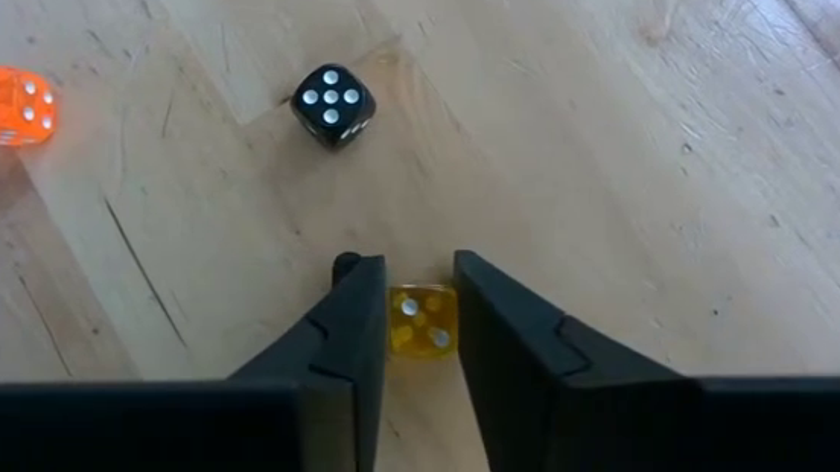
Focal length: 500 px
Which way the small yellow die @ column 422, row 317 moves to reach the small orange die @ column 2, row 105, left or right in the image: left.
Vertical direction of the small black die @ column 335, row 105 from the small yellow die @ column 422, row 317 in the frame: up
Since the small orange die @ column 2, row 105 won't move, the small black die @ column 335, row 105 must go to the left in the image to meet it.
